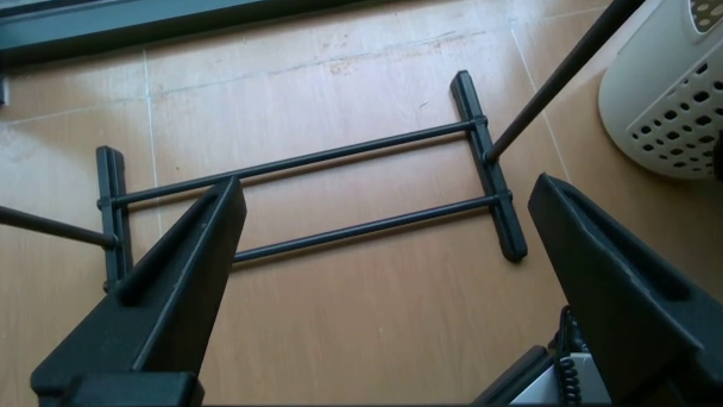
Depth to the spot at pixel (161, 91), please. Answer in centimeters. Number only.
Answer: 80.9
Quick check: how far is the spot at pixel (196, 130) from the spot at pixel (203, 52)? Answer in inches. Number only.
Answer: 7.2
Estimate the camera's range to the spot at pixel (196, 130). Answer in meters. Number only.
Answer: 0.784
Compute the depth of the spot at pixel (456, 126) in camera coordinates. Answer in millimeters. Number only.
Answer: 762
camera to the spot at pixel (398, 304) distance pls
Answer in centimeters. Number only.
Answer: 69.7
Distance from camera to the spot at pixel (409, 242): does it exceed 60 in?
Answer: no
